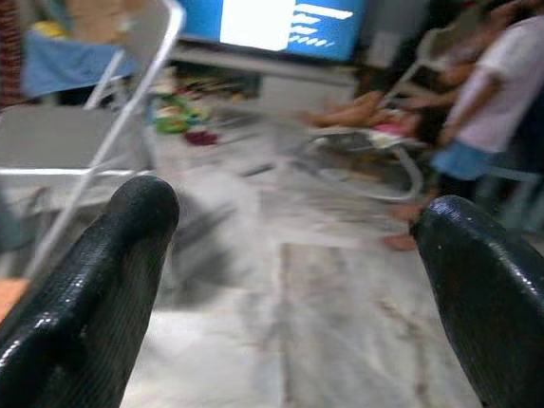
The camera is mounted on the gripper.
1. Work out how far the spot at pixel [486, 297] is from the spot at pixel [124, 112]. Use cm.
It comes to 79.2 cm.
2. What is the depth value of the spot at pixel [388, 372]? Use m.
The spot at pixel [388, 372] sits about 1.008 m away.
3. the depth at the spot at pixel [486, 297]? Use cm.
It's about 7.4 cm away.
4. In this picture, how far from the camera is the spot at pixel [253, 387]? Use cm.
Around 90.7 cm.
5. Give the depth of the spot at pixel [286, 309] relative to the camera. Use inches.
Estimated at 43.6 in.
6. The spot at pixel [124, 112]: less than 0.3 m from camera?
Nope
